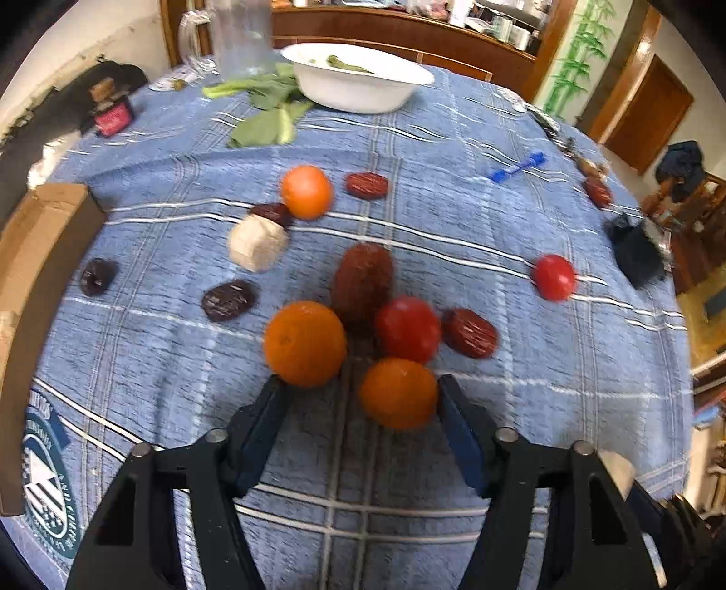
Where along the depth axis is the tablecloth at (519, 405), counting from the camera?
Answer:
12.7 cm
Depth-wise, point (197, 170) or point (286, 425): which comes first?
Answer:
point (286, 425)
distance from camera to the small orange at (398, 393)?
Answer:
10.0 cm
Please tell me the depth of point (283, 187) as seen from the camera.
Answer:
14.7 cm
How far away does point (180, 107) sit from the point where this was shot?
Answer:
23.5 cm
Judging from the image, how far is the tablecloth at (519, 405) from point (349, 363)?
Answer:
9.5 cm
